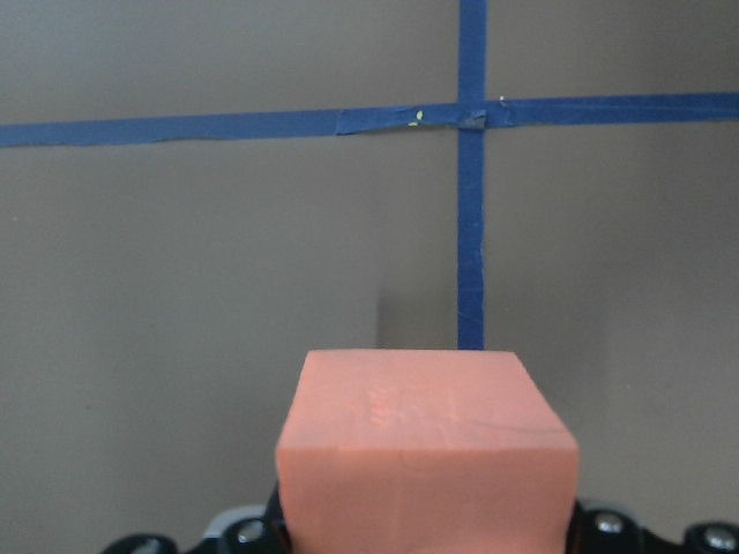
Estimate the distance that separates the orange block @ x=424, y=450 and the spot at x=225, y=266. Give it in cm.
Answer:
13.4 cm
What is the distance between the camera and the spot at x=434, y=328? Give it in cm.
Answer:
20.7 cm
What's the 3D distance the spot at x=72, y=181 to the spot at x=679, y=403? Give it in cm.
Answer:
25.2 cm
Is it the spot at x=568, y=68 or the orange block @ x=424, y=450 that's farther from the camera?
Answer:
The spot at x=568, y=68
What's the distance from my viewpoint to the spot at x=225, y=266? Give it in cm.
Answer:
21.3 cm
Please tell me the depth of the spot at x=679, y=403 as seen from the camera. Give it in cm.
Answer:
20.1 cm
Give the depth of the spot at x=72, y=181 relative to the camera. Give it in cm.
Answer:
21.6 cm
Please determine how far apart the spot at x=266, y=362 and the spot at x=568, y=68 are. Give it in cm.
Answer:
16.0 cm
